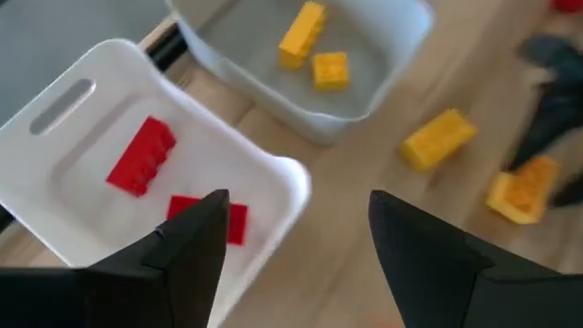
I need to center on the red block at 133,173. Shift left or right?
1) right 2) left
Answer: 2) left
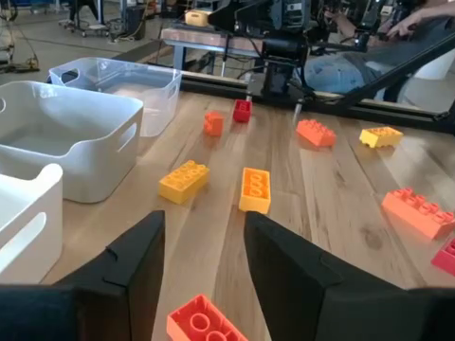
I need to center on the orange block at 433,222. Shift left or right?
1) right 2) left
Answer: 1) right
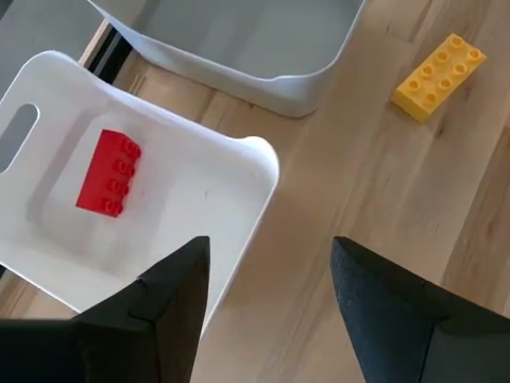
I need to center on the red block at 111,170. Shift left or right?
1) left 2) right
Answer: 1) left
